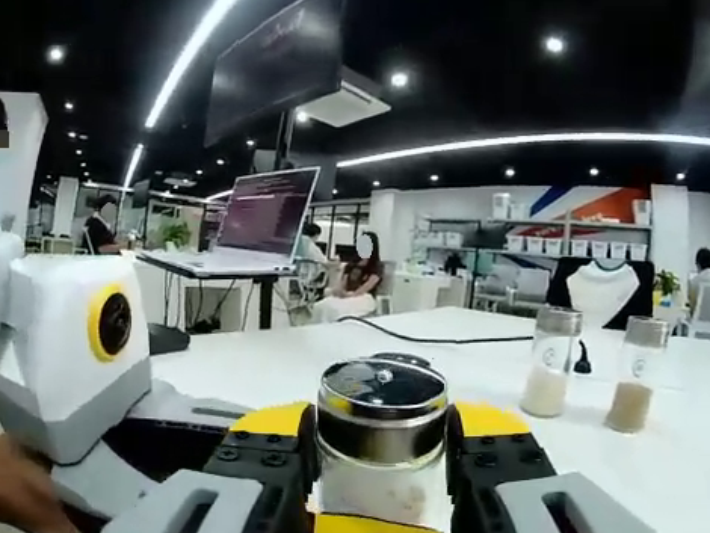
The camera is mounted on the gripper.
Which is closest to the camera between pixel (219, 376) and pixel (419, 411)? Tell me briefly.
Pixel (419, 411), it seems.
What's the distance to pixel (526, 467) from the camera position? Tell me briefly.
Estimated at 6.2 cm.
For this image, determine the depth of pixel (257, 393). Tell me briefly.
About 36.0 cm from the camera.
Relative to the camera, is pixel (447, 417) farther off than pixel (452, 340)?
No.
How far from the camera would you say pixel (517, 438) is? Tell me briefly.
Its depth is about 7.6 cm.
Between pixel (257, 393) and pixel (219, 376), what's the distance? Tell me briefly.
About 7.8 cm.
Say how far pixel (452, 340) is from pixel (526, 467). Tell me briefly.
Close to 62.3 cm.
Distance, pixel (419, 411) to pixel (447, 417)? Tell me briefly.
Looks like 1.6 cm.
